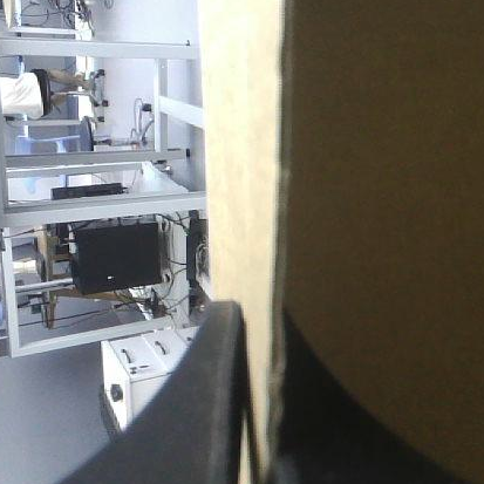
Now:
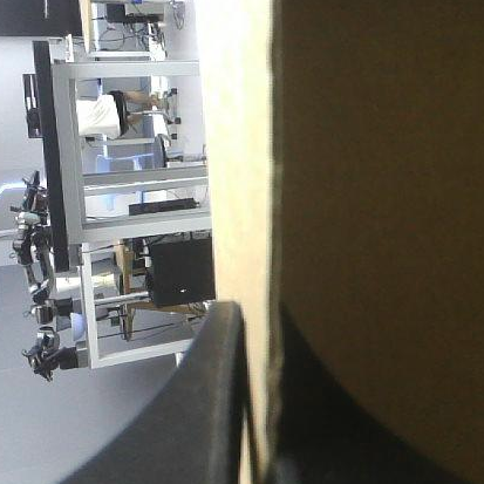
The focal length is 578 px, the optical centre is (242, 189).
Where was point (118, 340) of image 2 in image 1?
[40, 328]
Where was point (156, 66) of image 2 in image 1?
[83, 45]
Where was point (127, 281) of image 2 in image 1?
[49, 268]
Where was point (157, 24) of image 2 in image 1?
[84, 1]
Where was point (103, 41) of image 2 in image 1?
[25, 16]
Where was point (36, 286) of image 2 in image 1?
out of view
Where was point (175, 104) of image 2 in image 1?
[102, 86]
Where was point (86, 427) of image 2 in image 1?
[4, 417]
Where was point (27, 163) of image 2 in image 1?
out of view
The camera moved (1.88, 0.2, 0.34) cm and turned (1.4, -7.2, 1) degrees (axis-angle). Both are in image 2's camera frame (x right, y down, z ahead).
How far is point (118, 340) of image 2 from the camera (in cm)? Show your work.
Match in image 1: (40, 328)
Lens distortion: small
Corrected for the turn = (40, 328) rotated by (-1.4, 7.2, -1) degrees = (120, 341)
Shift in x = 120 - 118 = 2 px, too small to triangulate
Estimated depth: about 408.0 cm
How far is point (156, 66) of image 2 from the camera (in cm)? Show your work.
Match in image 1: (83, 45)
Lens distortion: small
Corrected for the turn = (83, 45) rotated by (-1.4, 7.2, -1) degrees = (157, 66)
Shift in x = 157 - 156 = 1 px, too small to triangulate
Estimated depth: about 220.5 cm
